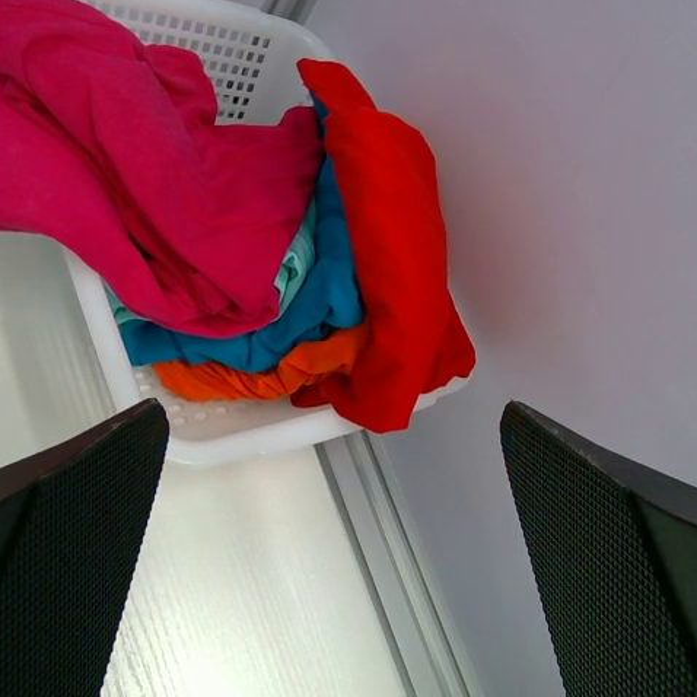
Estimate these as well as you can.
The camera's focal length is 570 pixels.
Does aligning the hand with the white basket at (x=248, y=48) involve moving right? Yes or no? No.
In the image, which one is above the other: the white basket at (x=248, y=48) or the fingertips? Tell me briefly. The white basket at (x=248, y=48) appears above the fingertips in the image.
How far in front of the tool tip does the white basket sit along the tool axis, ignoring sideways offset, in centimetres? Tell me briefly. 42 centimeters ahead.
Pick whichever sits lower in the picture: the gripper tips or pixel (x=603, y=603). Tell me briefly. Pixel (x=603, y=603) is lower in the picture.
